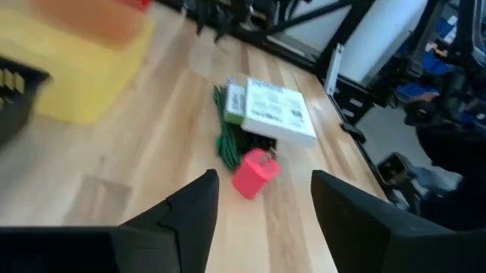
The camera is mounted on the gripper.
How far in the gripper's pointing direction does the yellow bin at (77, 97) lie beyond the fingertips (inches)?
Estimated 4.7 in.

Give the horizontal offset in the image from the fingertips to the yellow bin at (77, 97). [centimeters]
About 15.9 cm left.

